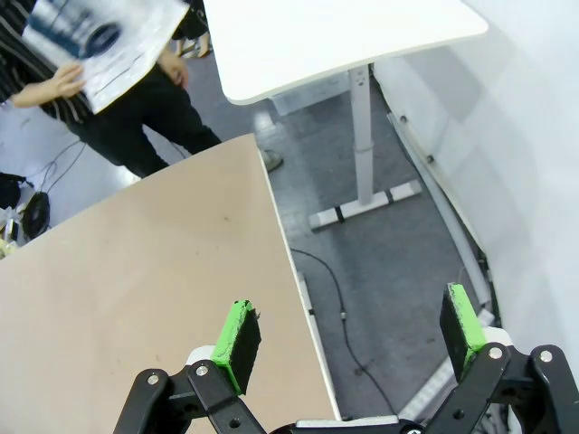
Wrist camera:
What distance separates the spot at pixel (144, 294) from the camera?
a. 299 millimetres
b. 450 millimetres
b. 450 millimetres
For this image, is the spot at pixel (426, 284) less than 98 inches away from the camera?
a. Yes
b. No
a. Yes
